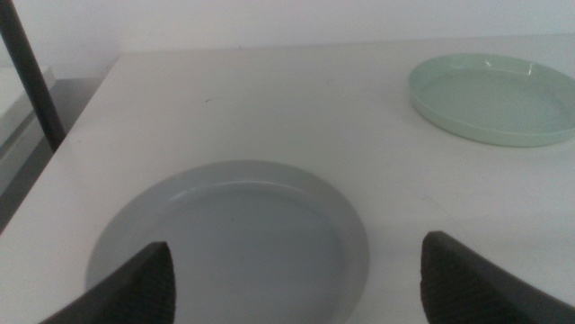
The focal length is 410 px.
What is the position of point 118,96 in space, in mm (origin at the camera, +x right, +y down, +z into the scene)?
(-205, -79, 496)

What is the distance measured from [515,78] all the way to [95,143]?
494mm

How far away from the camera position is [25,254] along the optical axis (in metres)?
0.295

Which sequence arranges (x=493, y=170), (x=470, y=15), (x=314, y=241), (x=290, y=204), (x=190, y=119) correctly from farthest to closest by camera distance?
(x=470, y=15), (x=190, y=119), (x=493, y=170), (x=290, y=204), (x=314, y=241)

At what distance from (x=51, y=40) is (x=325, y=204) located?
0.498 metres

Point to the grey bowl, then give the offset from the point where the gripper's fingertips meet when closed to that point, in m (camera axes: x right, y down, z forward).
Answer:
(234, 238), offset (-0.043, 0.026, 0.182)

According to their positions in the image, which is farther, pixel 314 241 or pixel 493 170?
pixel 493 170

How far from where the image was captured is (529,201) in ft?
1.075

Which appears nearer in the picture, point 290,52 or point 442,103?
point 442,103

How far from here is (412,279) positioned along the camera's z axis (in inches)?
10.60

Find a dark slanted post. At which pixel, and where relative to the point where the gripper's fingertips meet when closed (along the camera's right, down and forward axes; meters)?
(32, 76), offset (-0.251, -0.114, 0.277)

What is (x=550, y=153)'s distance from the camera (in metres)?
0.386

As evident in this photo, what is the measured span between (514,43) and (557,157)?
0.278 m

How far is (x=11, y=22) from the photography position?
0.362 metres

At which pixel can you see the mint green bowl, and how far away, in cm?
(494,97), 47.6 cm

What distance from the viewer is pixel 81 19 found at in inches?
22.57

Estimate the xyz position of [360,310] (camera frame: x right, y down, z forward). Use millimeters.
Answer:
(45, 91, 251)

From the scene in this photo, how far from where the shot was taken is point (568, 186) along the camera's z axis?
1.122 ft

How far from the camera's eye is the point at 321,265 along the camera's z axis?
0.280 metres
